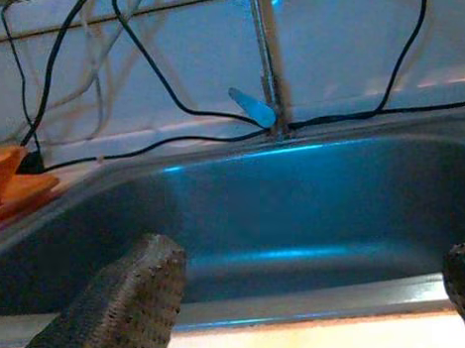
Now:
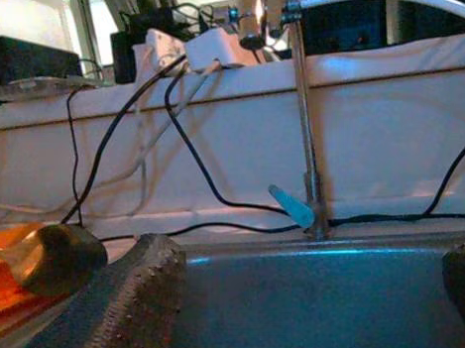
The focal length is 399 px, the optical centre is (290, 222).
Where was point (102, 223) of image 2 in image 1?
[60, 150]
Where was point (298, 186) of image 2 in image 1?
[257, 90]
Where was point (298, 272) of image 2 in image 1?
[265, 171]
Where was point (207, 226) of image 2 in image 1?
[171, 142]
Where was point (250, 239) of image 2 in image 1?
[216, 147]
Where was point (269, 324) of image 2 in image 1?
[242, 224]
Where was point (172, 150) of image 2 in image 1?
[125, 63]
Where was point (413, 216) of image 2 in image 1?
[367, 113]
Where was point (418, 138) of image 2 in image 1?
[368, 35]
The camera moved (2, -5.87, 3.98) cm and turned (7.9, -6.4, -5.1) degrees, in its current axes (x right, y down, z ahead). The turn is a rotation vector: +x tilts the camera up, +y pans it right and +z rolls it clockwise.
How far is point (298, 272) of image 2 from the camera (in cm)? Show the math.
Same point in image 1: (265, 171)
Lens distortion: small
Corrected for the turn = (265, 171) rotated by (-7.9, 6.4, 5.1) degrees = (312, 226)
Parallax in y = 226 - 272 = -46 px
Pixels from centre = 226 - 222 = 4 px
Depth = (focal length * move down - pixels from centre * move ahead) / parallax = (399 * (-5.87) - 4 * 3.98) / (-46) = (-2342.13 - 15.92) / (-46) = -2358.05 / (-46) = 51.3 cm
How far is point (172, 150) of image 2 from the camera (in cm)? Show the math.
Same point in image 1: (125, 63)
Lens distortion: small
Corrected for the turn = (125, 63) rotated by (-7.9, 6.4, 5.1) degrees = (192, 117)
Parallax in y = 117 - 150 = -33 px
Pixels from centre = 117 - 222 = -105 px
Depth = (focal length * move down - pixels from centre * move ahead) / parallax = (399 * (-5.87) - (-105) * 3.98) / (-33) = (-2342.13 - (-417.9)) / (-33) = -1924.23 / (-33) = 58.3 cm
